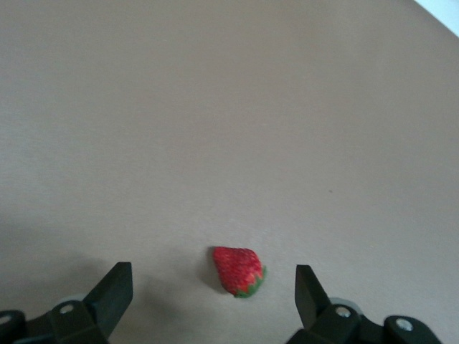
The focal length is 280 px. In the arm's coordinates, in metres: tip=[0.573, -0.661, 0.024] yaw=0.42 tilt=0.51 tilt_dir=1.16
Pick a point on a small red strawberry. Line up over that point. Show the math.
Small red strawberry: at (241, 271)
Spot straight below the gripper: (201, 275)
Gap right in the picture ≈ 0.018 m
Gap up in the picture ≈ 0.004 m
Picture right, in the arm's axes = (cos(yaw), sin(yaw)) = (cos(0.42), sin(0.42)) = (0.913, 0.408)
Picture up, in the arm's axes = (-sin(yaw), cos(yaw)) = (-0.408, 0.913)
Move = gap right × picture right + gap up × picture up = 0.018 × (0.913, 0.408) + 0.004 × (-0.408, 0.913) = (0.015, 0.011) m
New position = tip + move = (0.573, -0.661) + (0.015, 0.011) = (0.588, -0.650) m
Length of the move = √(0.015² + 0.011²) = 0.019 m
Lined up already (within 0.02 m)? 0.019 < 0.02, so yes
